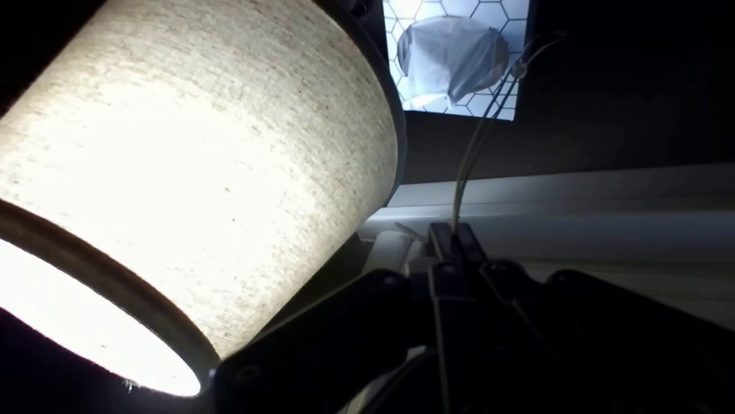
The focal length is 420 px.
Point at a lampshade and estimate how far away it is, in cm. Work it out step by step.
Position in the image: (202, 137)
Edge pixels: (62, 52), (301, 285)
Size in pixels = √((301 − 62)² + (285 − 52)²) = 334 px
Actual size ≈ 16.4 cm
Depth = focal length × actual size ÷ size in pixels = 420 × 16.4 ÷ 334 = 20.6 cm
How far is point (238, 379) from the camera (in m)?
0.084
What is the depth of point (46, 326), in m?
0.241
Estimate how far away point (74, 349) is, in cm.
24.6
